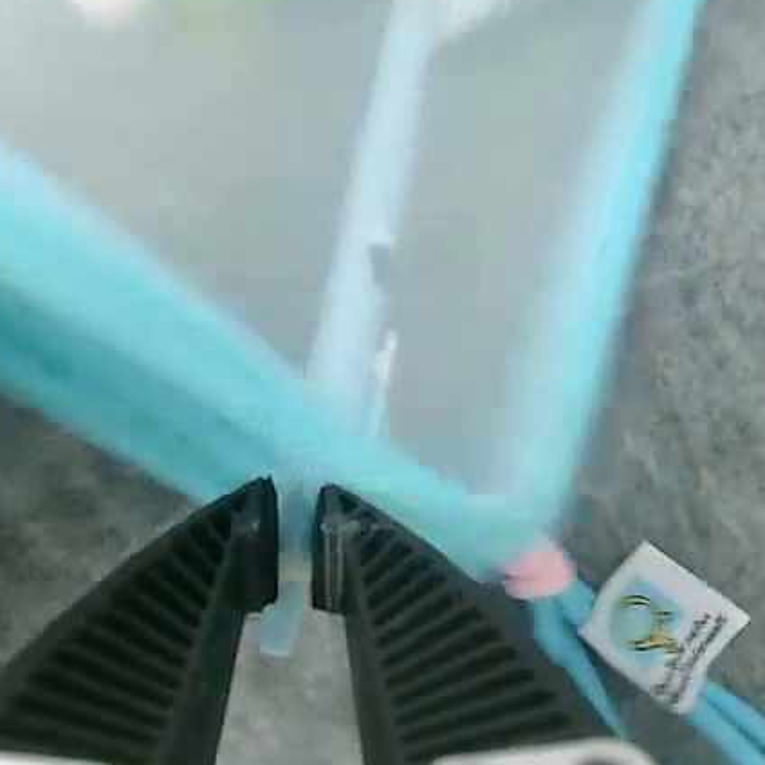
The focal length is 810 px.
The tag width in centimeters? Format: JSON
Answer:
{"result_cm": 3.3}
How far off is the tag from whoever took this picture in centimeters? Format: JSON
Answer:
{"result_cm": 19.7}
